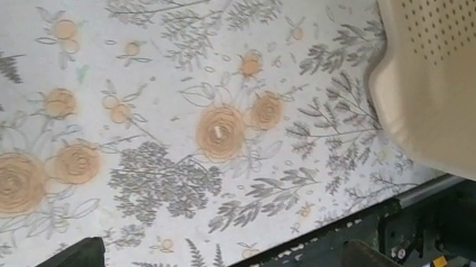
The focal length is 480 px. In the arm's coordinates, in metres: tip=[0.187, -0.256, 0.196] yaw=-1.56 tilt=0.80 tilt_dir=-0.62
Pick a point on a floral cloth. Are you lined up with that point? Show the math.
Floral cloth: at (47, 80)
Where the gripper would land if lowered straight down: (73, 151)
Offset right in the image ≈ -0.012 m
Offset up in the image ≈ 0.045 m
Image right, in the arm's axes = (cos(yaw), sin(yaw)) = (cos(-1.56), sin(-1.56)) = (0.011, -1.000)
Image up, in the arm's axes = (-sin(yaw), cos(yaw)) = (1.000, 0.011)
Move = offset right * image right + offset up * image up = -0.012 * (0.011, -1.000) + 0.045 * (1.000, 0.011) = (0.045, 0.012) m
Goal = tip + move = (0.187, -0.256) + (0.045, 0.012) = (0.232, -0.244) m
Length of the move = sqrt(0.045^2 + 0.012^2) = 0.047 m
Lined up (within 0.02 m)? 0.047 >= 0.02, so no
